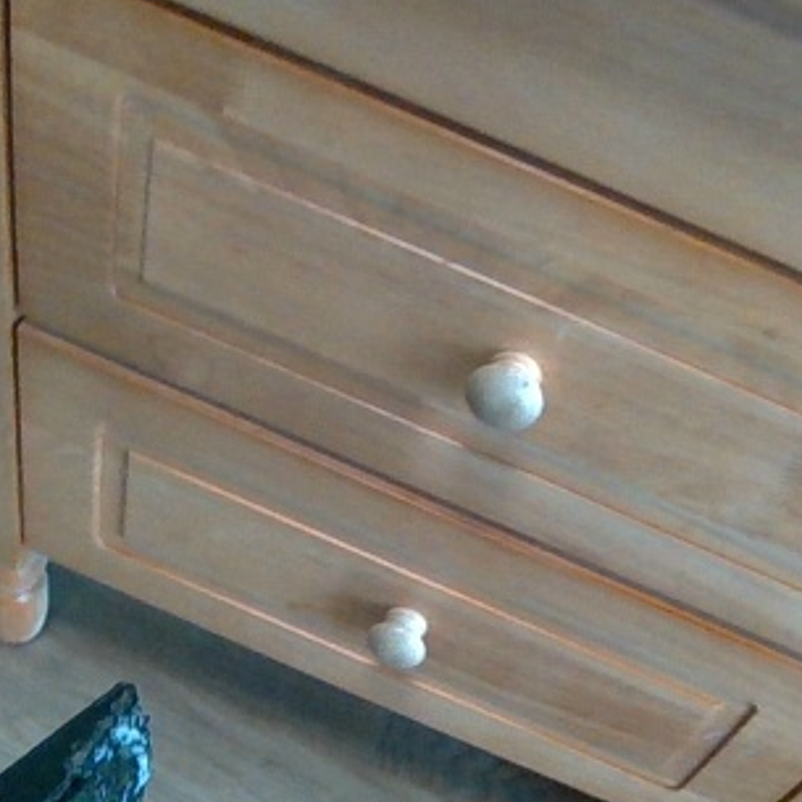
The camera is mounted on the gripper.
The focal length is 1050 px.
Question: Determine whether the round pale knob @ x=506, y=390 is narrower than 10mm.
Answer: Nope

